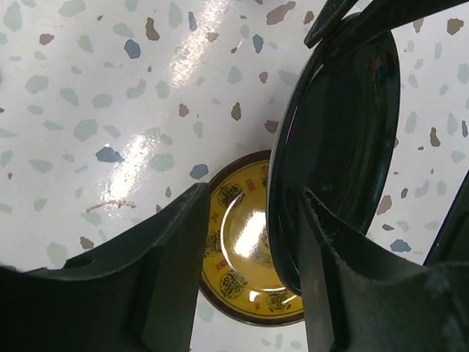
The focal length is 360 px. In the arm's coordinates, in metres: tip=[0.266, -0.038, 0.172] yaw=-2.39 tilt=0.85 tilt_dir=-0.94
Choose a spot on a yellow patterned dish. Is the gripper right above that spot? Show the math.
Yellow patterned dish: pixel (238, 251)
Going straight down, the gripper lands at: (233, 163)
Offset right in the image ≈ 0.005 m
Offset up in the image ≈ -0.077 m
Image right, in the arm's axes = (cos(yaw), sin(yaw)) = (cos(-2.39), sin(-2.39)) = (-0.731, -0.683)
Image up, in the arm's axes = (-sin(yaw), cos(yaw)) = (0.683, -0.731)
Move = offset right × image right + offset up × image up = 0.005 × (-0.731, -0.683) + (-0.077) × (0.683, -0.731) = (-0.056, 0.053) m
Goal = tip + move = (0.266, -0.038) + (-0.056, 0.053) = (0.210, 0.015) m
Length of the move = √((-0.056)² + 0.053²) = 0.077 m
Lined up (within 0.02 m)? 0.077 ≥ 0.02, so no
